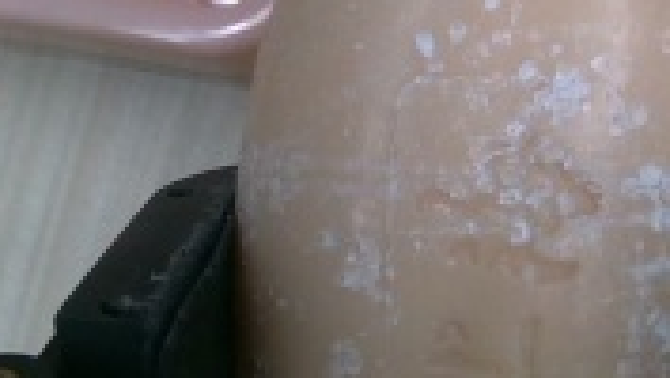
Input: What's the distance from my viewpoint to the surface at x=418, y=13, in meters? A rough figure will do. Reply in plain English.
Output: The surface at x=418, y=13 is at a depth of 0.07 m.
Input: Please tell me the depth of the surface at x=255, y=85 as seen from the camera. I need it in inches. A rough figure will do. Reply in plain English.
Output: Along the camera's viewing axis, the surface at x=255, y=85 is 3 in out.
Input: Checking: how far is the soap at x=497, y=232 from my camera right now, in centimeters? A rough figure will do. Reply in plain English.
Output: Relative to the camera, the soap at x=497, y=232 sits at a depth of 7 cm.
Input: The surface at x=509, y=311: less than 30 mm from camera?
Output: no
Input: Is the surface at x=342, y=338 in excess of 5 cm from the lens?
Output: yes
